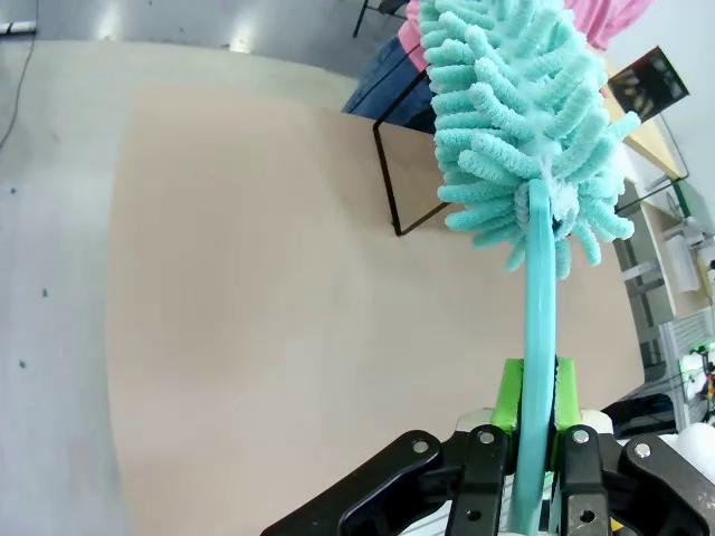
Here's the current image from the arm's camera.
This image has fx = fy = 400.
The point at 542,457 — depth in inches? about 4.3 inches
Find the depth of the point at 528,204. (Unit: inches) about 5.5 inches
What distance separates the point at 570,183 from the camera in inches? about 5.6 inches
